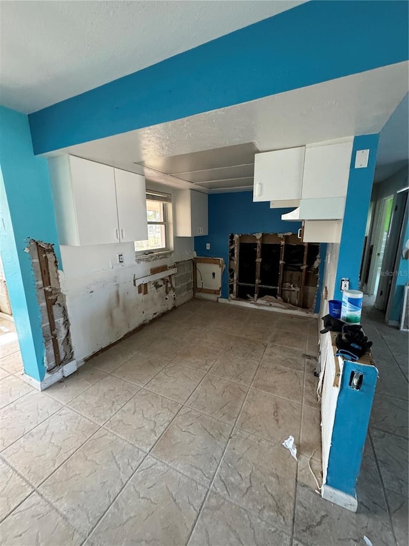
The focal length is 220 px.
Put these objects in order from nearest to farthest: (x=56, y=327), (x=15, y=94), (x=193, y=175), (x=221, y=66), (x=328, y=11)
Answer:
(x=328, y=11) → (x=221, y=66) → (x=15, y=94) → (x=56, y=327) → (x=193, y=175)

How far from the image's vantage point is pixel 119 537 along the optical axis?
1.14 metres

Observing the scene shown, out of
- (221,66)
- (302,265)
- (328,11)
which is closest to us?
(328,11)

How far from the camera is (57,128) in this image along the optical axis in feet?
5.83

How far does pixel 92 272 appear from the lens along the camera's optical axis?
2.66 m

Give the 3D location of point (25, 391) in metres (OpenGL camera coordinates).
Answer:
(-1.81, -1.20, -2.19)

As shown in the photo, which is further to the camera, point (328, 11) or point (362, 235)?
point (362, 235)

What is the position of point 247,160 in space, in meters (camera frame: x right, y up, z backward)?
(0.47, 1.21, -2.34)

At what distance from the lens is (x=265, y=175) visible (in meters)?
1.83

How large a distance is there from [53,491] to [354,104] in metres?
2.84

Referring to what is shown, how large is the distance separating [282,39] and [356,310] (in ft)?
5.02

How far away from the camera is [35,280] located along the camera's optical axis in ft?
6.86

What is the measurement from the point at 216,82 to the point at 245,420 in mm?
2386

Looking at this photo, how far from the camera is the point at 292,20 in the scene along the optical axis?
38.0 inches

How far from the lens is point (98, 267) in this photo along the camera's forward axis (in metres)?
2.72

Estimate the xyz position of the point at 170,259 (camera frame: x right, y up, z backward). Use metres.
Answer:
(-0.64, 0.26, -4.11)

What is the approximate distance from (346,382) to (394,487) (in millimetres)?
906

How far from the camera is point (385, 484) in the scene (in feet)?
4.52

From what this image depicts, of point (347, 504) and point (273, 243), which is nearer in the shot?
point (347, 504)

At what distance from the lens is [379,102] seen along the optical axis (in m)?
1.09

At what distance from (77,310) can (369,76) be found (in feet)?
9.75

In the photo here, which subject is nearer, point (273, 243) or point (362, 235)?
point (362, 235)

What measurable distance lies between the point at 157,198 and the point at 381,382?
3.82 meters
